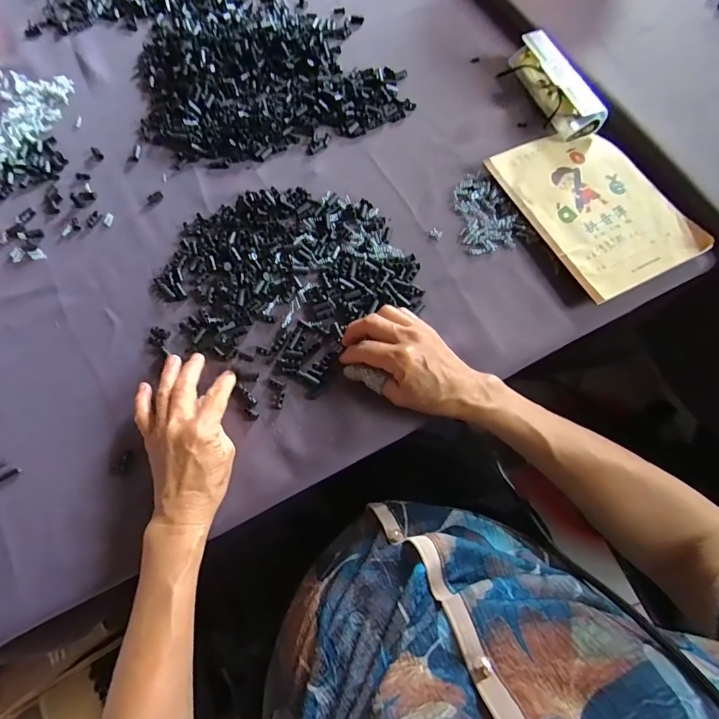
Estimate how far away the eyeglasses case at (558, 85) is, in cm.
49.3
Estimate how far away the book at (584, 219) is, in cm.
44.5
